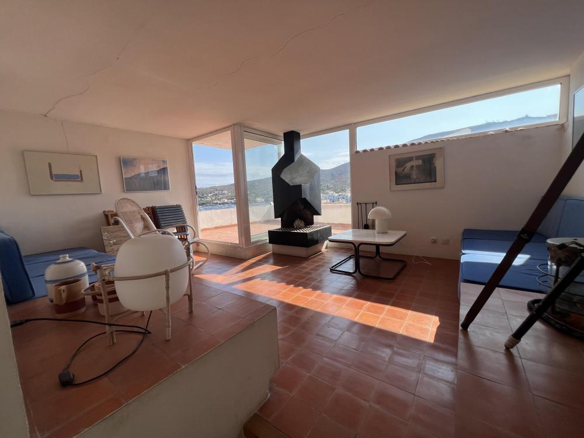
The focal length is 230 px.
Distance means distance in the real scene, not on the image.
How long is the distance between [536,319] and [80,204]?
4.87 m

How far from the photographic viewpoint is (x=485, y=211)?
10.9 ft

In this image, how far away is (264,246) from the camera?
4566 mm

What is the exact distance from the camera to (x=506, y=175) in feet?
10.3

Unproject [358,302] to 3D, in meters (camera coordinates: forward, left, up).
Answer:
(2.35, -0.68, -0.84)

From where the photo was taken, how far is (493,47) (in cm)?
209

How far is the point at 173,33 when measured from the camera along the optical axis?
1.72 metres

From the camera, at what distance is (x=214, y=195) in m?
4.82

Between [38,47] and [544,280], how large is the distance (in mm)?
3943

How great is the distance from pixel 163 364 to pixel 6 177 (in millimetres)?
3893

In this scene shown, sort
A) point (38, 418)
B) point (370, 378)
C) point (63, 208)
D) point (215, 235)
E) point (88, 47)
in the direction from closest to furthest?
point (38, 418), point (370, 378), point (88, 47), point (63, 208), point (215, 235)

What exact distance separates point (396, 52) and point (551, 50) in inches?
59.8

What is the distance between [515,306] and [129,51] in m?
3.24

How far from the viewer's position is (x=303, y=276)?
315 centimetres

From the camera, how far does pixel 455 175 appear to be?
136 inches

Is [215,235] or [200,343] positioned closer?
[200,343]

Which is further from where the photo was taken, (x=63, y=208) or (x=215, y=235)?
(x=215, y=235)

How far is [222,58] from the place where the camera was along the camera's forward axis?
206cm

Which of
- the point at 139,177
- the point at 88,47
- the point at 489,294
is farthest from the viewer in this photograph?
the point at 139,177

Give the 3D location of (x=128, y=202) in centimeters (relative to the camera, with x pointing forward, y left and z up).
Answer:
(188, 132, 13)

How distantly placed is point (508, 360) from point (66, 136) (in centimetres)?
506

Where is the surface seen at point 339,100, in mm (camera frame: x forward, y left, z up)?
(3156, -639, 1615)

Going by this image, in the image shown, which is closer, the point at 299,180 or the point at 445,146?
the point at 445,146
